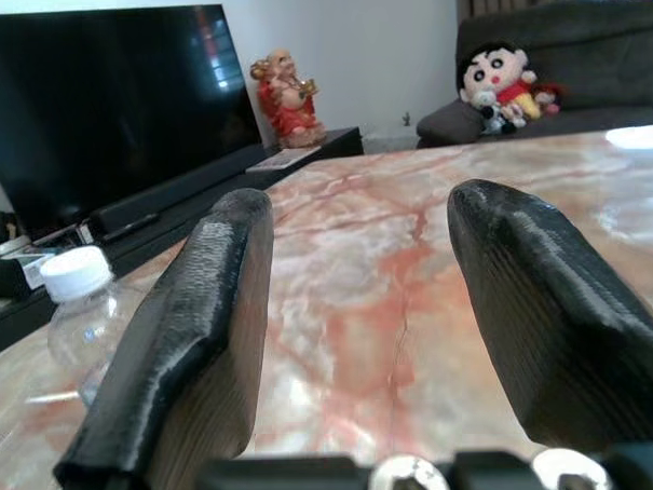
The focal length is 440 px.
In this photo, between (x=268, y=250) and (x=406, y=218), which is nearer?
(x=268, y=250)

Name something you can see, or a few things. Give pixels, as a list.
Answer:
- large black television (98, 105)
- soft doll (499, 73)
- dark sofa (561, 60)

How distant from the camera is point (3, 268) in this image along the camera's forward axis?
3.336 ft

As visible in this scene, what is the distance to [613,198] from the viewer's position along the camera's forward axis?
41.2 centimetres

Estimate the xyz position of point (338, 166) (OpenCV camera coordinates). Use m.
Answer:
(0.021, -0.141, 0.776)

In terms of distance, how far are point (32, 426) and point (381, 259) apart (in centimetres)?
30.3

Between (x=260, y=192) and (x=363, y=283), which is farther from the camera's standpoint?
(x=363, y=283)

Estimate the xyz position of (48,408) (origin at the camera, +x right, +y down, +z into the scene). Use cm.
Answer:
(-20.6, 12.1, 32.0)

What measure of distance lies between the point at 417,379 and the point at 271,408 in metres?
0.091

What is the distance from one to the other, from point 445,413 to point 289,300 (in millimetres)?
183

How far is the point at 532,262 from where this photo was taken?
6.4cm

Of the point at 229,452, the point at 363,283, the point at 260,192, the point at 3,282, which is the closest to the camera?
the point at 229,452

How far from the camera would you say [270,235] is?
0.090m

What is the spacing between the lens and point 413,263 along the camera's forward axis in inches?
15.29

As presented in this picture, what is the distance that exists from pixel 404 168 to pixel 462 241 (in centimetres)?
59.3

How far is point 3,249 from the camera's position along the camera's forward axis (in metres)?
1.216

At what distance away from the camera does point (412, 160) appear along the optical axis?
696mm

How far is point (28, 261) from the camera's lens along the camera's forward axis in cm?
106.3
